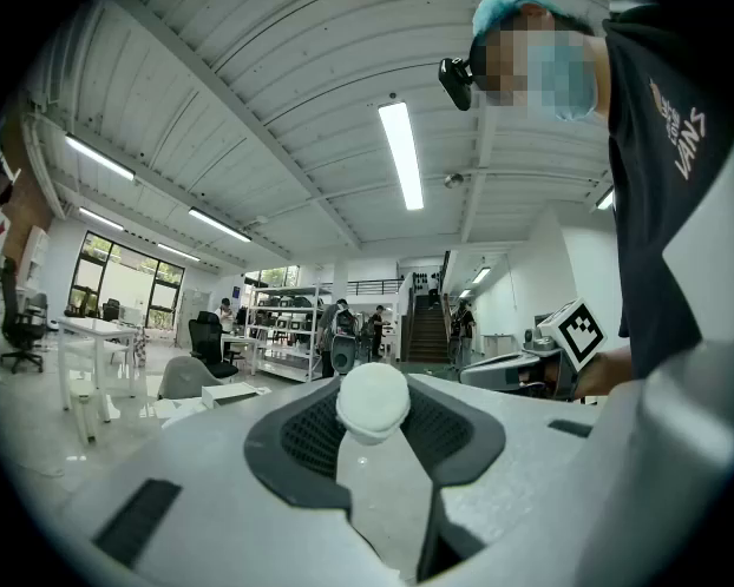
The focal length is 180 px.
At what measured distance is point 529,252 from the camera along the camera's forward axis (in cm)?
265.1

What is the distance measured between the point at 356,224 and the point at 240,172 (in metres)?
1.994

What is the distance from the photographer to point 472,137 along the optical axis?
125.4cm

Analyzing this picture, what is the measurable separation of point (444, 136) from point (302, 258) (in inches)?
148.99

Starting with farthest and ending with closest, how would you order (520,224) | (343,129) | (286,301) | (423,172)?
1. (286,301)
2. (520,224)
3. (423,172)
4. (343,129)

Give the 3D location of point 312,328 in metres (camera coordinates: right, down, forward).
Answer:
(-0.964, 0.615, 3.040)

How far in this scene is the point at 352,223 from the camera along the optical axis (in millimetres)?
3012

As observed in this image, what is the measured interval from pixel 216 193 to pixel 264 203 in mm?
821

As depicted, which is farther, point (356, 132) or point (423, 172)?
point (423, 172)

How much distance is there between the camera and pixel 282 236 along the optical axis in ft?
11.516

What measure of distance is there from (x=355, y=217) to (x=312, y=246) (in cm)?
158.7

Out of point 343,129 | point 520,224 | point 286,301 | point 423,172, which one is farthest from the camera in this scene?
point 286,301

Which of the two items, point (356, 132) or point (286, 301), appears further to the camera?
point (286, 301)

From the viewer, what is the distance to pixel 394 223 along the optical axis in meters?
2.945

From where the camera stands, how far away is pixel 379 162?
174.9 centimetres

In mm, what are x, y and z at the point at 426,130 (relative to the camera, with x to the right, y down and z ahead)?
(570, -1570, 1294)

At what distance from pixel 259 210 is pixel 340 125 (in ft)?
6.775

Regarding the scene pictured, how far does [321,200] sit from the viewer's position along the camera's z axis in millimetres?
2298

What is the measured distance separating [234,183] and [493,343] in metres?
5.950

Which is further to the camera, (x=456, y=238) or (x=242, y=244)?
(x=242, y=244)

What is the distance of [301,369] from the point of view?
3.660 m

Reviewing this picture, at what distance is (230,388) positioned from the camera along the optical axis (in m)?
0.746

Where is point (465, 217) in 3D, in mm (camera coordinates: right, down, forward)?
(1523, -1175, 2420)
